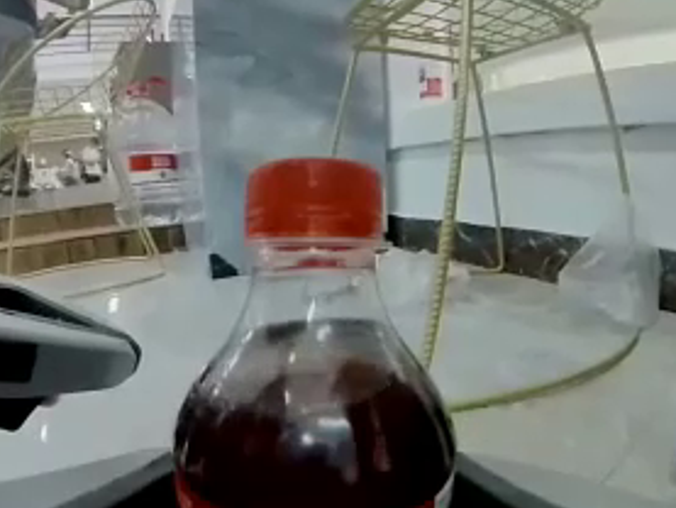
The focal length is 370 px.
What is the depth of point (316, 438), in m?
0.064
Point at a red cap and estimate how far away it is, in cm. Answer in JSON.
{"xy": [313, 196], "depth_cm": 7.8}
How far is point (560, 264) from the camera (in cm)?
60.8
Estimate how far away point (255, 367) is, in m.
0.076
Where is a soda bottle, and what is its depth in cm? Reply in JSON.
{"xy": [313, 435], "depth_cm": 6.5}
